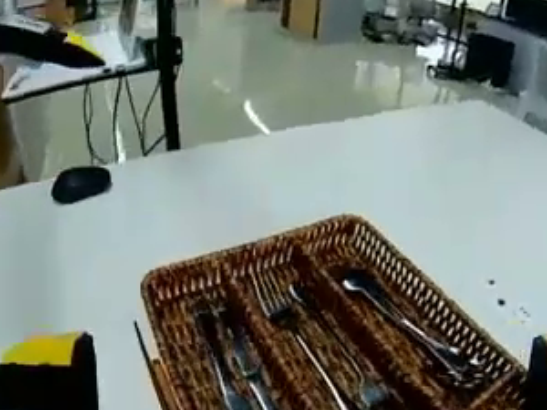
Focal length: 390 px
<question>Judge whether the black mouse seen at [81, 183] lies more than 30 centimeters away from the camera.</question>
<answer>Yes.</answer>
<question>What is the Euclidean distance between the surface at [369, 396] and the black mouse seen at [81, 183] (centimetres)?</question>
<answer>49.1 centimeters.</answer>
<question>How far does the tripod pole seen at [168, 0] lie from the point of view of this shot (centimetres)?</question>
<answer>70.3 centimeters.</answer>
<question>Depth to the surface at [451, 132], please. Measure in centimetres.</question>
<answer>77.5 centimeters.</answer>
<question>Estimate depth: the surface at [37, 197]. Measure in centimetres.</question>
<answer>54.2 centimeters.</answer>
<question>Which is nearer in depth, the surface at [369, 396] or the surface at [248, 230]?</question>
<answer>The surface at [369, 396].</answer>
